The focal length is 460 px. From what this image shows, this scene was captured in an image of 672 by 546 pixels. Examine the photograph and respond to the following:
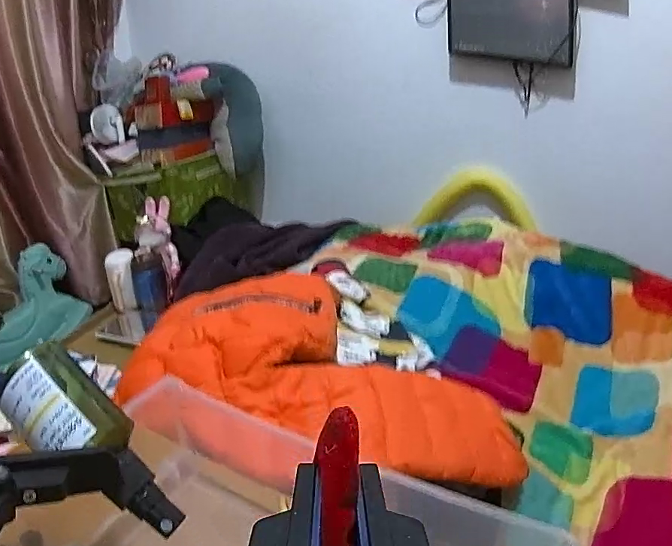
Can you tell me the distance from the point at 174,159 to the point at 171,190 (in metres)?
0.148

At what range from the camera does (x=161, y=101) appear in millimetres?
1573

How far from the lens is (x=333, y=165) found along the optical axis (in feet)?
5.892

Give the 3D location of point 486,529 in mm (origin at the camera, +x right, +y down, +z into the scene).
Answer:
(76, 123, 196)

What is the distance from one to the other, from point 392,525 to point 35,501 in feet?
0.386

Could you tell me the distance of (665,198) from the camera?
1.253 m

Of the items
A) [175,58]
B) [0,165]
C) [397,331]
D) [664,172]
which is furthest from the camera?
[175,58]

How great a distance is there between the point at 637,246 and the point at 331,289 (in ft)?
4.369

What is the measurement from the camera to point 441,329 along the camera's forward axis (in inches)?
26.70

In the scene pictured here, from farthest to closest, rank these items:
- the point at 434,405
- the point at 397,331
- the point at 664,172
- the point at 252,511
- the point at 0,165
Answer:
1. the point at 0,165
2. the point at 664,172
3. the point at 397,331
4. the point at 434,405
5. the point at 252,511

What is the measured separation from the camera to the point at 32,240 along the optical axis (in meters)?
1.685

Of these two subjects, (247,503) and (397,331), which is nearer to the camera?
(247,503)

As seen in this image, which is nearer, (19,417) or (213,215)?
(19,417)

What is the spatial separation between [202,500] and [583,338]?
0.577 meters

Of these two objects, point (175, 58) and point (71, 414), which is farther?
point (175, 58)

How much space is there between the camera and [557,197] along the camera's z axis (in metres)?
1.450

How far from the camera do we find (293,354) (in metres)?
0.416

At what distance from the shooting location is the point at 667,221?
127.5 cm

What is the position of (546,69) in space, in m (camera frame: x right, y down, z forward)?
(0.662, -0.686, 1.294)

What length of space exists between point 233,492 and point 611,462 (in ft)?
1.451

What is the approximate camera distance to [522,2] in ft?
3.837

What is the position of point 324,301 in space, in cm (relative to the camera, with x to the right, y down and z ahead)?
(-1.3, 3.2, 51.0)

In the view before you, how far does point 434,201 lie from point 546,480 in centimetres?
130.1
